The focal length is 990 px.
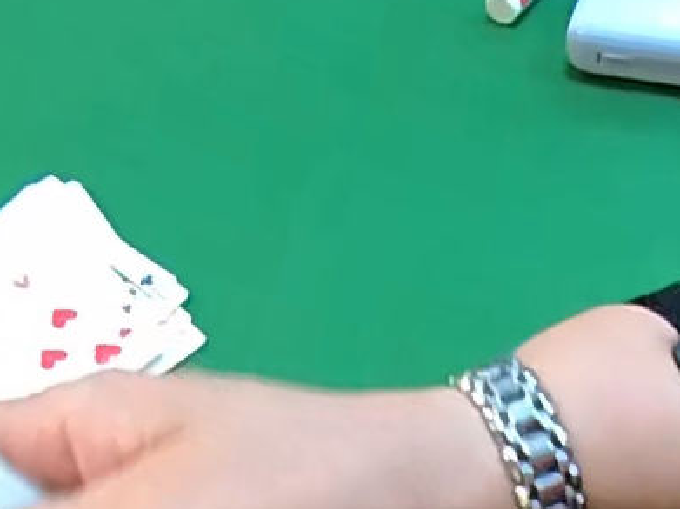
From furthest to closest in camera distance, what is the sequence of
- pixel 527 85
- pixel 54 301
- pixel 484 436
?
pixel 527 85
pixel 54 301
pixel 484 436

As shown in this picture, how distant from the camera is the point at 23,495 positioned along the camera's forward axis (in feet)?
0.78

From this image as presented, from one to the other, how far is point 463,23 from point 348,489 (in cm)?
29.3

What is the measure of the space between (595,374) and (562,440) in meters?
0.02

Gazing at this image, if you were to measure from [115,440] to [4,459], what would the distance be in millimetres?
28

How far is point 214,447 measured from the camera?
0.21 meters

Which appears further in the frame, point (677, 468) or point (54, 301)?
point (54, 301)

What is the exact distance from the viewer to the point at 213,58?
0.46m

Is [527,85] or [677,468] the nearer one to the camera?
[677,468]

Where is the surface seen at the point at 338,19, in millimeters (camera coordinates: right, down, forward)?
(1, -103, 452)

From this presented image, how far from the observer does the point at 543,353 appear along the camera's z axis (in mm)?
237

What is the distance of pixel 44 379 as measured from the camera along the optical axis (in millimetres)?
366

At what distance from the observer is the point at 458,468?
21.6 centimetres

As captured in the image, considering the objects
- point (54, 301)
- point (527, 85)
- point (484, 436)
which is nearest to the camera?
point (484, 436)

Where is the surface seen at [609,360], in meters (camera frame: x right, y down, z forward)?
(0.065, 0.025, 0.231)

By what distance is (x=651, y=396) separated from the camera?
22.3cm

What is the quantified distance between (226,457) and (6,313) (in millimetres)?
204

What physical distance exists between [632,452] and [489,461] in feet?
0.11

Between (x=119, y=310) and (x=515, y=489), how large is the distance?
0.20m

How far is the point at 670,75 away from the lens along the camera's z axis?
39.8 cm

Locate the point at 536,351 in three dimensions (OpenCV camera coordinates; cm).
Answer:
(4.8, 2.4, 23.9)

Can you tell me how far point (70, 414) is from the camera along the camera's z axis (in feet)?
0.76
